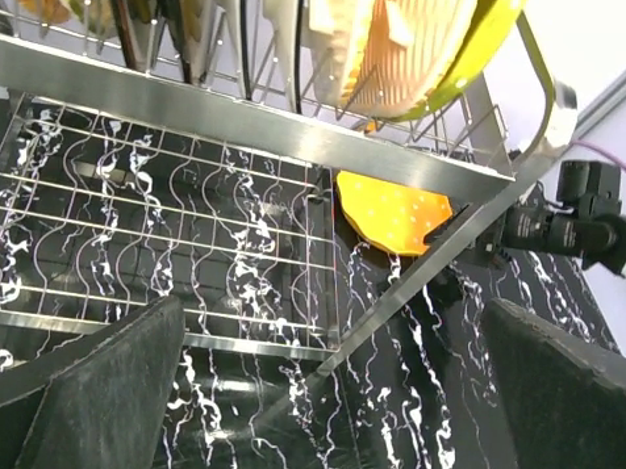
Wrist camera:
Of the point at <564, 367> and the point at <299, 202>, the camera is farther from the point at <299, 202>.
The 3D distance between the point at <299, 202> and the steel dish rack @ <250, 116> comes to 45.8 cm.
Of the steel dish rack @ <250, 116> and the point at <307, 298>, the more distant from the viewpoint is the point at <307, 298>.
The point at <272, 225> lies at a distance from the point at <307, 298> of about 11.4 cm.
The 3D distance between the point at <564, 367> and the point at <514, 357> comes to 2.7 cm.
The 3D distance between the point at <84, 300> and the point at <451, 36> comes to 46.5 cm.
